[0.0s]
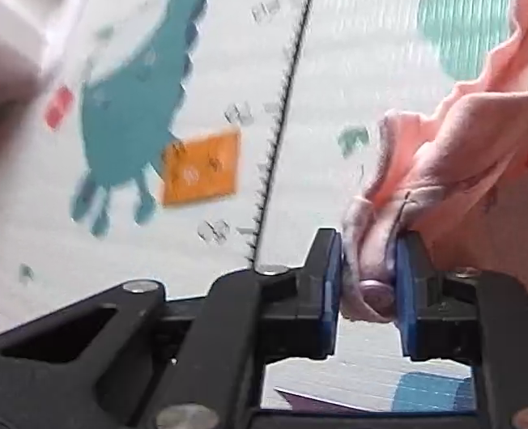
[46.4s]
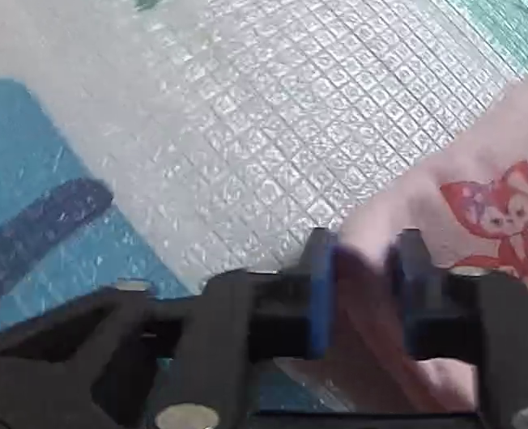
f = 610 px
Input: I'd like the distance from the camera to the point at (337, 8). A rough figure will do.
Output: The camera sees the point at (337, 8) at a depth of 24 cm.
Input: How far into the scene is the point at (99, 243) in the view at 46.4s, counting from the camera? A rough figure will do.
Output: The image puts the point at (99, 243) in the view at 46.4s at a depth of 17 cm.
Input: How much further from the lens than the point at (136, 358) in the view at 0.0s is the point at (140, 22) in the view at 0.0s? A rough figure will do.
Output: Behind the point at (136, 358) in the view at 0.0s, at a greater camera distance, sits the point at (140, 22) in the view at 0.0s, by 56 cm.
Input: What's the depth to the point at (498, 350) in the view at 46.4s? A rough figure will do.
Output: The z-distance from the camera to the point at (498, 350) in the view at 46.4s is 8 cm.
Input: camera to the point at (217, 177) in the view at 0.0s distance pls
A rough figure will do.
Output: The camera depth at the point at (217, 177) in the view at 0.0s is 50 cm.
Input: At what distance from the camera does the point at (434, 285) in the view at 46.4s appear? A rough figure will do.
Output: The camera depth at the point at (434, 285) in the view at 46.4s is 11 cm.
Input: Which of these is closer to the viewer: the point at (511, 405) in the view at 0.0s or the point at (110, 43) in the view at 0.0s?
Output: Depth-wise, of the point at (511, 405) in the view at 0.0s and the point at (110, 43) in the view at 0.0s, the nearer is the point at (511, 405) in the view at 0.0s.
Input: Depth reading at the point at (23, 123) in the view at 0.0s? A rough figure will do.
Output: The point at (23, 123) in the view at 0.0s appears at a camera distance of 75 cm.
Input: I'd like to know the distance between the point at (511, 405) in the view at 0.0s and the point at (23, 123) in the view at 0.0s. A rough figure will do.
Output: Between the point at (511, 405) in the view at 0.0s and the point at (23, 123) in the view at 0.0s, the distance is 78 cm.
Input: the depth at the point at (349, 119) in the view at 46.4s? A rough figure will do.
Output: Relative to the camera, the point at (349, 119) in the view at 46.4s sits at a depth of 22 cm.
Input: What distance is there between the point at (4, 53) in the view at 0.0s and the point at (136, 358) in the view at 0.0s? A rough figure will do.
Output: In the real scene, the point at (4, 53) in the view at 0.0s and the point at (136, 358) in the view at 0.0s are separated by 71 cm, point to point.
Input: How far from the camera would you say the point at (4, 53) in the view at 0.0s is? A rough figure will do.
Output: The z-distance from the camera to the point at (4, 53) in the view at 0.0s is 69 cm.
